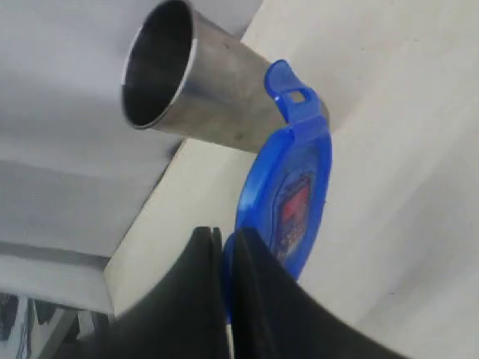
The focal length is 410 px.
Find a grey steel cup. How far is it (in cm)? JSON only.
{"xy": [194, 79], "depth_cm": 24.2}
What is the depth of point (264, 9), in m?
0.444
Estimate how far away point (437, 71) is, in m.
0.281
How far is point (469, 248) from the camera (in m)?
0.243
